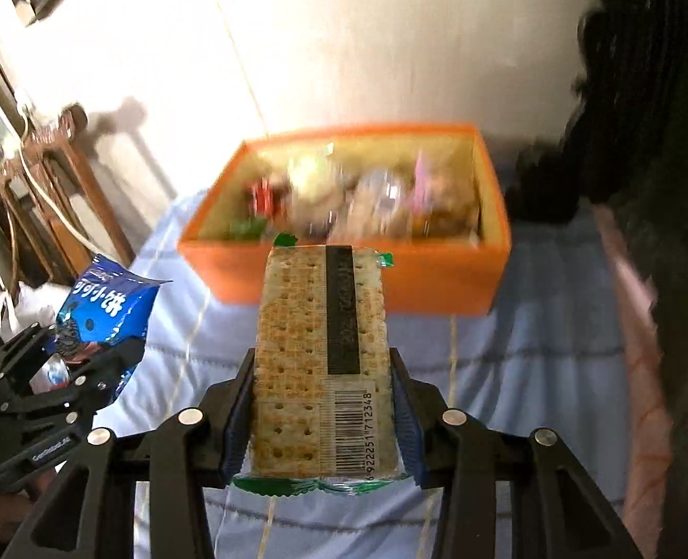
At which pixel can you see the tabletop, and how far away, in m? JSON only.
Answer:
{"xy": [556, 336], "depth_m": 0.295}

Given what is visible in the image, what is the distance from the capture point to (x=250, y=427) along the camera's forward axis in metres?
0.089

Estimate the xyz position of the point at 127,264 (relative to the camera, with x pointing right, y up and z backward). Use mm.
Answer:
(-440, 30, -544)

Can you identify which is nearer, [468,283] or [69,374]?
[69,374]

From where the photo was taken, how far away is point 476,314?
1.079 ft

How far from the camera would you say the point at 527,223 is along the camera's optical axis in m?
0.393

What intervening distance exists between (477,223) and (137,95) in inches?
23.91

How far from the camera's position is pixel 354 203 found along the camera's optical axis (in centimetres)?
38.3

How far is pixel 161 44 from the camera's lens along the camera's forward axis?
0.345 m

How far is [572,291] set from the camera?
1.052 ft

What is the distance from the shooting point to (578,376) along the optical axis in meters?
0.262

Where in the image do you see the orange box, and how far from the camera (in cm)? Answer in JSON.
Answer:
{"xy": [426, 279], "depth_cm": 29.4}

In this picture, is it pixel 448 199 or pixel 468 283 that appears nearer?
pixel 468 283

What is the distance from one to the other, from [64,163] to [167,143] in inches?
15.25

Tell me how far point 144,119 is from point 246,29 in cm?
28.9

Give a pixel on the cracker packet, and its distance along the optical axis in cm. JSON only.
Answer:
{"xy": [322, 347], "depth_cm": 10.8}

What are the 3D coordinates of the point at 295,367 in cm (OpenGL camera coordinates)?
(-1.6, -2.9, -10.3)

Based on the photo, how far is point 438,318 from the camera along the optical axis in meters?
0.338

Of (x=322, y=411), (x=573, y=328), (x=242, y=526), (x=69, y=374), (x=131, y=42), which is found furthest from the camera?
(x=131, y=42)

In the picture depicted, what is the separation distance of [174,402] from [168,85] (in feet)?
1.625
